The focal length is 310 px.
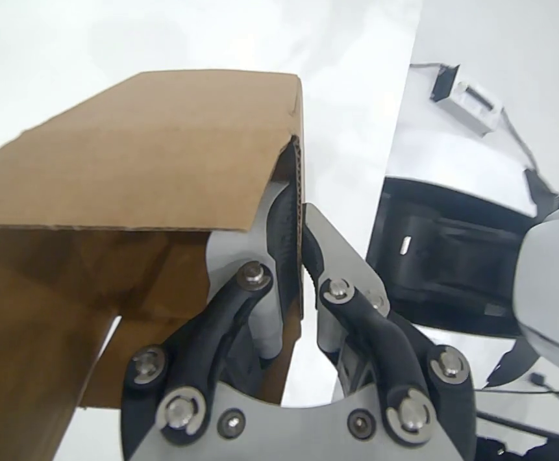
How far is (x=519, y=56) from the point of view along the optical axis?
1.20m

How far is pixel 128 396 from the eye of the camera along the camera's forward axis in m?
0.07

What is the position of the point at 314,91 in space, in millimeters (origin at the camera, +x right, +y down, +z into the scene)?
(33, -132, 284)

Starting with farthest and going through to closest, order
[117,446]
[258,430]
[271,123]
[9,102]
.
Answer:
[117,446] > [9,102] > [271,123] > [258,430]

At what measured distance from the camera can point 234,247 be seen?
9.8cm

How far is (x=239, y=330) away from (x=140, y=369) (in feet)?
0.08

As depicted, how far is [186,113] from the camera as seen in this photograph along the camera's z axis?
108 mm

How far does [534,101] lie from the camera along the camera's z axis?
124.3 cm

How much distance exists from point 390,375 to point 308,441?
0.069 feet

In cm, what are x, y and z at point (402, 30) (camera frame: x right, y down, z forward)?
(13.2, -21.6, 30.7)

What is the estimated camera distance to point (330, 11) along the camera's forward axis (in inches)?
11.12

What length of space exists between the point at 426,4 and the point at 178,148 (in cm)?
141.3

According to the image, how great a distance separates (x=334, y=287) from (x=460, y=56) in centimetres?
142.5

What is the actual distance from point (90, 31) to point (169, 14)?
62mm

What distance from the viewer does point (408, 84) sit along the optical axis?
1.04m

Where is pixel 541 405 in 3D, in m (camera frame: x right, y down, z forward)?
(1.160, 0.788, 1.306)

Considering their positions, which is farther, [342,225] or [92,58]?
[342,225]

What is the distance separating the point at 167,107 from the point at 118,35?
0.18 metres

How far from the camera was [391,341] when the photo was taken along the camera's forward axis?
73 millimetres

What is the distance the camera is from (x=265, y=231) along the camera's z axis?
0.10 metres

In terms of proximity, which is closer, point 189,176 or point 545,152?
point 189,176

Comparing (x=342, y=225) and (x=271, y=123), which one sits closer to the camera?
(x=271, y=123)

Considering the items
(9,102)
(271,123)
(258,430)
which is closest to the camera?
(258,430)
